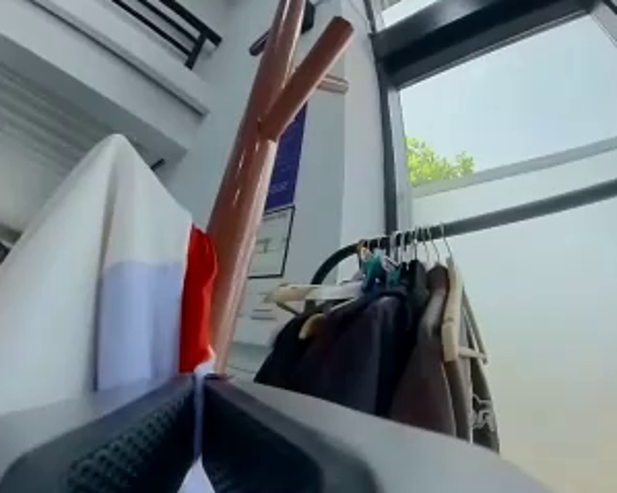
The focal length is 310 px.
Which one is deeper in the image, point (x=411, y=376) or point (x=399, y=318)? Reply in plain English.
Of point (x=399, y=318) and point (x=411, y=376), the camera is farther from point (x=399, y=318).
Give me the difference in range between point (x=228, y=97) and point (x=409, y=351), the first being farther. Reply in plain English.
The depth offset of point (x=228, y=97) relative to point (x=409, y=351) is 1250mm.
Which is closer: point (x=124, y=308), point (x=207, y=192)? Reply in plain English.
Between point (x=124, y=308) and point (x=207, y=192), the one that comes first in depth is point (x=124, y=308).
I'd like the distance from the camera to point (x=481, y=304). Reply in plain English.
The camera is separated from point (x=481, y=304) by 833mm.
Give the 3D distance separating point (x=481, y=304) and point (x=207, y=192). Reply in plain English.
Point (x=481, y=304) and point (x=207, y=192) are 1038mm apart.
